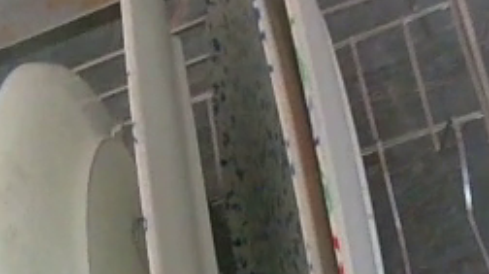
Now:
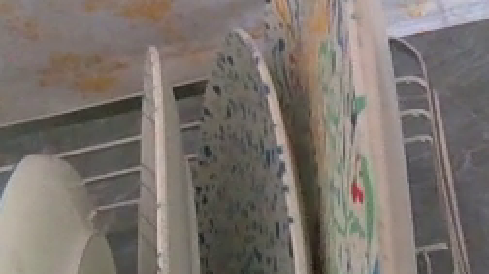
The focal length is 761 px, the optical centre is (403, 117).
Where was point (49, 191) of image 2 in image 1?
[48, 97]
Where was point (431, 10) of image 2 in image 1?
out of view
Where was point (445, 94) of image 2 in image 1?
out of view
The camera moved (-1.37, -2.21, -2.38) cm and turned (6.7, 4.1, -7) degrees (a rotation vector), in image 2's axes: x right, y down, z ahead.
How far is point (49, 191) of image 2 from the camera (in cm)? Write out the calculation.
Same point in image 1: (48, 97)
Lens distortion: small
With the camera's turn undone = (48, 97) rotated by (-6.7, -4.1, 7) degrees = (-21, 139)
Disparity in x = -21 - 49 = -70 px
Pixels from centre = -21 - 403 = -424 px
Depth = (focal length × move right - pixels from centre × move ahead) / disparity = (761 × (-1.37) - (-424) × (-2.38)) / (-70) = (-1042.57 - 1009.12) / (-70) = -2051.69 / (-70) = 29.3 cm
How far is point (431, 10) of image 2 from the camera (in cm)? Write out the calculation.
Same point in image 1: out of view, so can't triangulate
Depth ≈ 46.0 cm
